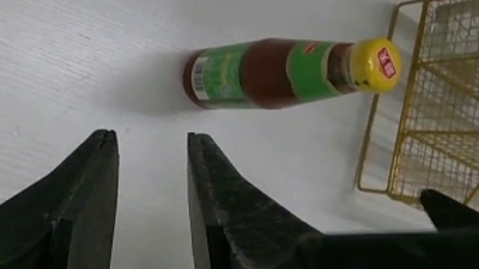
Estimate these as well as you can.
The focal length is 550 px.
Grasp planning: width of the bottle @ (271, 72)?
Side to side, the width of the bottle @ (271, 72) is about 1.7 inches.
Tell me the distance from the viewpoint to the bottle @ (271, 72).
The picture puts the bottle @ (271, 72) at a depth of 14.8 inches.
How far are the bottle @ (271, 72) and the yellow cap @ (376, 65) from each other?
The yellow cap @ (376, 65) lies at a distance from the bottle @ (271, 72) of about 3.1 inches.
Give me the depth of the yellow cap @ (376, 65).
From where the picture was taken, the yellow cap @ (376, 65) is about 12.5 inches away.
